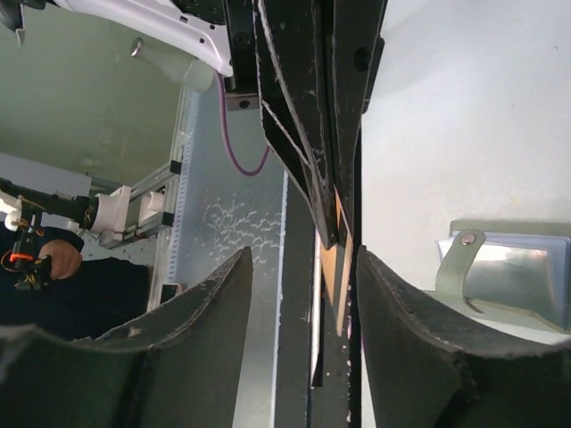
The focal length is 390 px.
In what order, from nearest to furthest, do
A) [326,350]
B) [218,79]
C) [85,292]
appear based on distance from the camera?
[326,350]
[218,79]
[85,292]

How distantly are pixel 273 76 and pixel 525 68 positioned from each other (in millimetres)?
278

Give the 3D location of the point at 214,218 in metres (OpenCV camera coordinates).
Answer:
(-0.128, 0.009, 0.709)

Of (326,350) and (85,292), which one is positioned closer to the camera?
(326,350)

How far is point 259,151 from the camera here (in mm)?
647

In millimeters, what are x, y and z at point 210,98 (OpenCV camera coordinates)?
(-165, -255, 858)

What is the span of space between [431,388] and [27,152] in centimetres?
218.5

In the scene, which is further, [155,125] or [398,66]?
[155,125]

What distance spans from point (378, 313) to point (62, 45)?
151.3cm

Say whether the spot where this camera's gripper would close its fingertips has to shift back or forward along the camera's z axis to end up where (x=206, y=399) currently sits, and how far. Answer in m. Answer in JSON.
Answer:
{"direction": "back", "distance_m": 0.069}

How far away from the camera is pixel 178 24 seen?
1.351ft

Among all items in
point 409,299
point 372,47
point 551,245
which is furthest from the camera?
point 551,245

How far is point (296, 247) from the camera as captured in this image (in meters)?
0.513

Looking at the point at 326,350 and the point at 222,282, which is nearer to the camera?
the point at 222,282

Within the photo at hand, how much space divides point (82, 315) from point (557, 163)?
41.24 inches

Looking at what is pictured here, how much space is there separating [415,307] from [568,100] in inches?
12.25

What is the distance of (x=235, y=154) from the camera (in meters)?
0.708

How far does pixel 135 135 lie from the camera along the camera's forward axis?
1.793 metres

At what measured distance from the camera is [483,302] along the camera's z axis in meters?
0.299

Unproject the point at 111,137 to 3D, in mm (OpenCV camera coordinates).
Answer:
(-787, -345, 1780)

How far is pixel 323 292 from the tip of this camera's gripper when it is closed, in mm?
324

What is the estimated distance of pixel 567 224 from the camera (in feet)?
0.915

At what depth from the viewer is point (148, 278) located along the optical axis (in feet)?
3.620

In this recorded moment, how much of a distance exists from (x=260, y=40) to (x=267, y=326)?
1.401 ft

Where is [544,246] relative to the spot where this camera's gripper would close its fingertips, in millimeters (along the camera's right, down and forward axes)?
(195, 9, 138)

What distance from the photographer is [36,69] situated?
1.364 meters

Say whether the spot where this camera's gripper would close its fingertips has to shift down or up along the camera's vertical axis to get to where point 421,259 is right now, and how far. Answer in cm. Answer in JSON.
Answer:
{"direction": "down", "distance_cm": 2.7}
